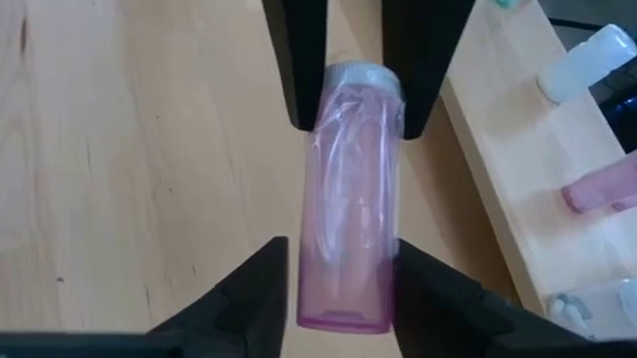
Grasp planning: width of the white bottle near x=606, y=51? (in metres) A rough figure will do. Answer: 0.03 metres
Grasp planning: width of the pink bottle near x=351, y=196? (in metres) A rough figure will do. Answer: 0.02 metres
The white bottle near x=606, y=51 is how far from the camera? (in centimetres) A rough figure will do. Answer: 30 centimetres
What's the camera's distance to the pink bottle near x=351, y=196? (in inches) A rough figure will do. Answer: 4 inches
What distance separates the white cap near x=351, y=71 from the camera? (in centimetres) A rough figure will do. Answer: 9 centimetres
